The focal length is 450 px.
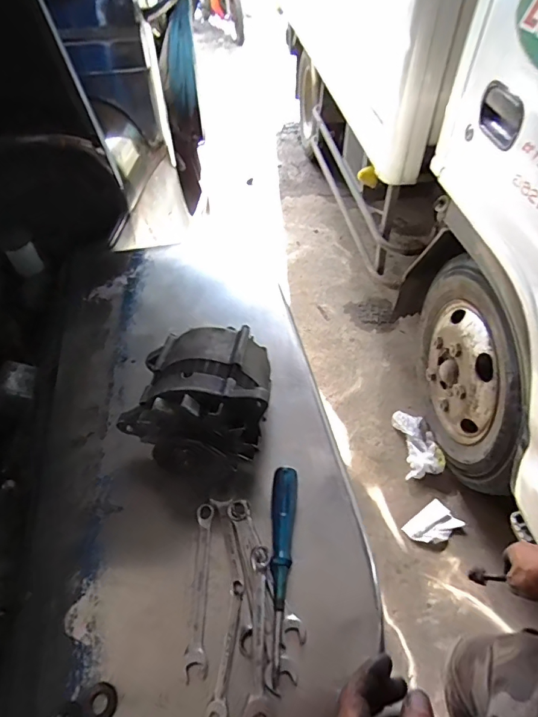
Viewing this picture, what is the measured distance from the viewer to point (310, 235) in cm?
257.4

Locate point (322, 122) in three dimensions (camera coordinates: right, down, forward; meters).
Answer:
(0.285, -1.266, 2.382)

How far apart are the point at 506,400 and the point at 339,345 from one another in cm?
92.0

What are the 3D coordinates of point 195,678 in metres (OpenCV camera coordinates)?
(-0.064, 0.279, 0.388)

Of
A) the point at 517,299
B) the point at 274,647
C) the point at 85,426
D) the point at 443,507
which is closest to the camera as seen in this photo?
the point at 274,647

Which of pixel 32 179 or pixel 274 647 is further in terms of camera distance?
pixel 32 179

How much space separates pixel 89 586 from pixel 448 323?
3.970ft

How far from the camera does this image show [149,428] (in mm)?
468

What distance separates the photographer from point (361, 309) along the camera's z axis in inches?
84.93

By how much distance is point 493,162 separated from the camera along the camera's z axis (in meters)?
1.05

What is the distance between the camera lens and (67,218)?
2.628 feet

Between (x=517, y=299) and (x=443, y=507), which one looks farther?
(x=443, y=507)

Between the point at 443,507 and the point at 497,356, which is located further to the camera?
the point at 443,507

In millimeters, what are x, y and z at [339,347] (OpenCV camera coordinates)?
(312, -49, 1961)

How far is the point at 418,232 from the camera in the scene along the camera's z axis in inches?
105.23

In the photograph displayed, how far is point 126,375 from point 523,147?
35.32 inches

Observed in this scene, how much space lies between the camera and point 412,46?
1229 mm

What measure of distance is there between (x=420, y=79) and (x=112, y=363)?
1222 mm

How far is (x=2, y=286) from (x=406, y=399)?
140.8 cm

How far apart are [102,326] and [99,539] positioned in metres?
0.33

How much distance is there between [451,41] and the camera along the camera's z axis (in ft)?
3.69

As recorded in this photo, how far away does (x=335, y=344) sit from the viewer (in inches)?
77.48

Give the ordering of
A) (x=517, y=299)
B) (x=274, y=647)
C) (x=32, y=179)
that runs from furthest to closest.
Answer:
(x=517, y=299)
(x=32, y=179)
(x=274, y=647)
